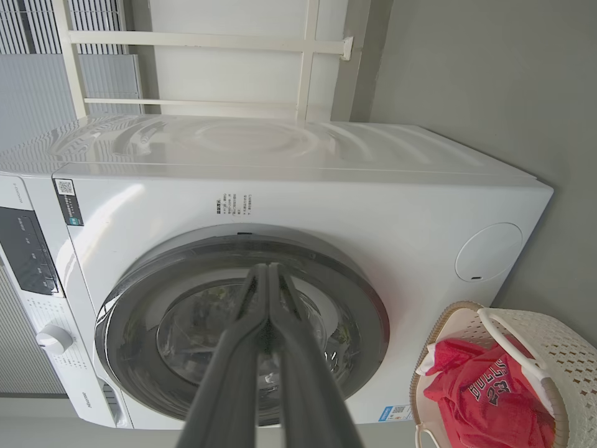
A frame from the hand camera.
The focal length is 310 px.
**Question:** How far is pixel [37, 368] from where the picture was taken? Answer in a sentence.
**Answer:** Pixel [37, 368] appears at a camera distance of 136.8 centimeters.

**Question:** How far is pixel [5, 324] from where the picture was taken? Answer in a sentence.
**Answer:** Pixel [5, 324] appears at a camera distance of 121.3 centimeters.

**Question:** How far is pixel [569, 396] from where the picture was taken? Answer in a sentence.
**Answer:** Pixel [569, 396] appears at a camera distance of 31.1 centimeters.

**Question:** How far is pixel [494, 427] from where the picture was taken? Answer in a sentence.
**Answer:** Pixel [494, 427] appears at a camera distance of 36.7 centimeters.

